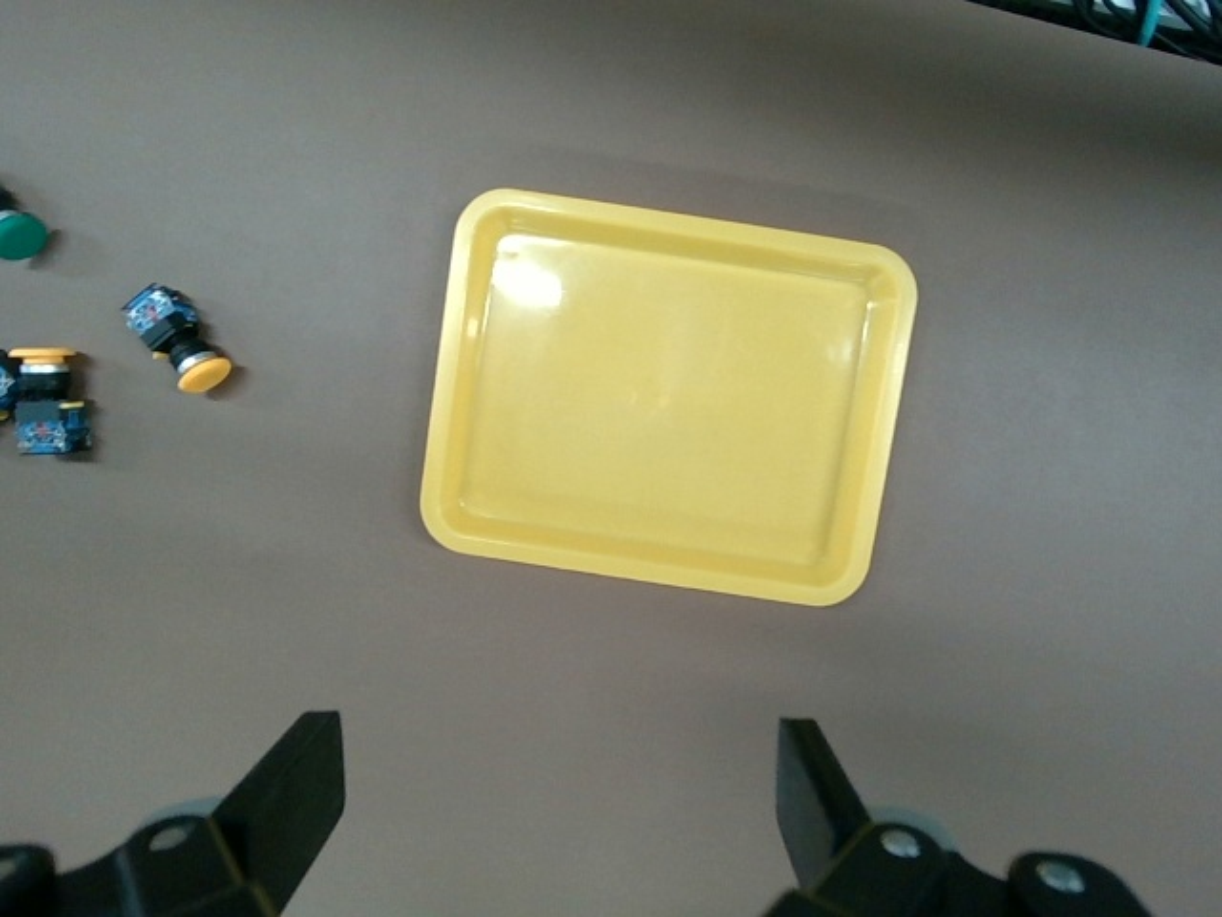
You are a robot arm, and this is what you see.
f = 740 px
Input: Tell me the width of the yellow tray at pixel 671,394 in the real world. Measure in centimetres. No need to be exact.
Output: Around 34 cm, I'd say.
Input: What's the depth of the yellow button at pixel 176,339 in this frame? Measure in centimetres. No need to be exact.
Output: That's 54 cm.
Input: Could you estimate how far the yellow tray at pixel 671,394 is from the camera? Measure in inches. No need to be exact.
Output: Approximately 22 in.
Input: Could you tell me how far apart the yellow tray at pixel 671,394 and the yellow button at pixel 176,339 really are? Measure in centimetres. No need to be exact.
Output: They're about 37 cm apart.
